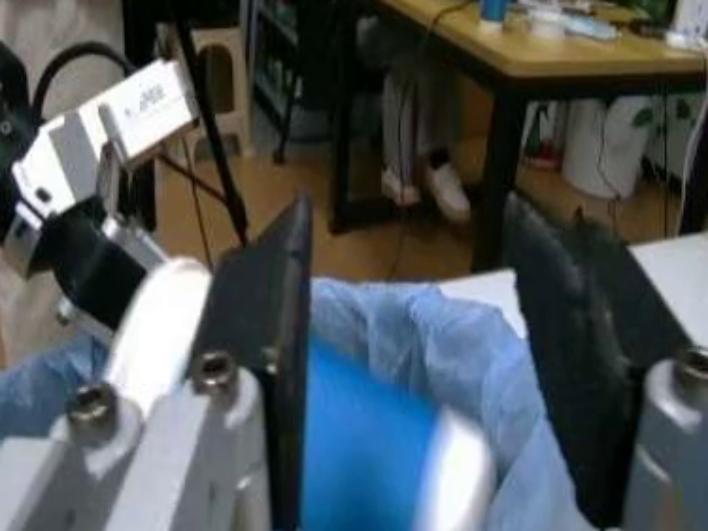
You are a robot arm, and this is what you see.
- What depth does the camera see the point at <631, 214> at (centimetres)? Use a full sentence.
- In this image, the depth of the point at <631, 214> is roughly 268.4 centimetres.
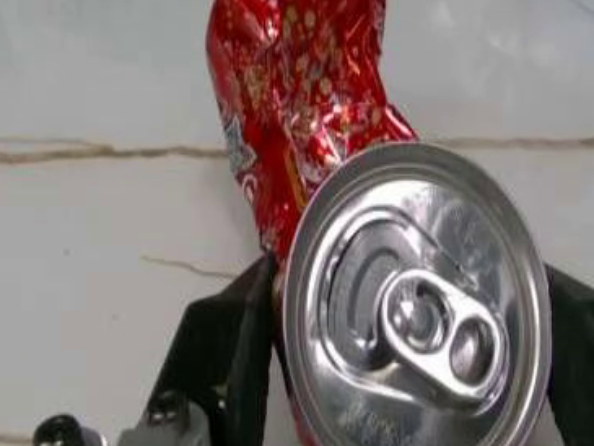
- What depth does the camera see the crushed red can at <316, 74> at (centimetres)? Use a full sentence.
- In this image, the depth of the crushed red can at <316, 74> is roughly 13.9 centimetres.
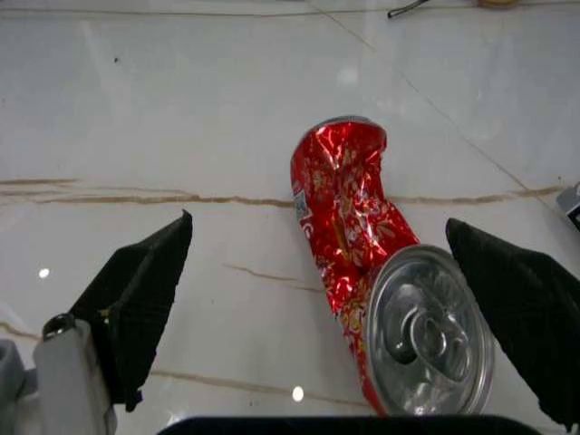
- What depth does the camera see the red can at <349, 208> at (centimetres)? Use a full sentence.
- In this image, the depth of the red can at <349, 208> is roughly 15.2 centimetres.
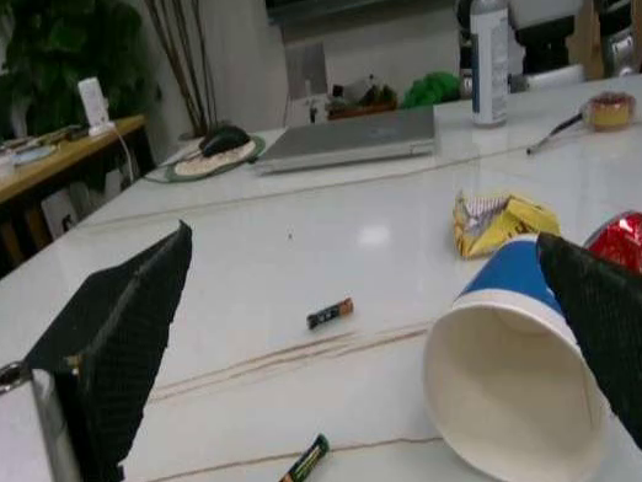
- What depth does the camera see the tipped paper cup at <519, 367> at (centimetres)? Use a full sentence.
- In this image, the depth of the tipped paper cup at <519, 367> is roughly 27.3 centimetres.
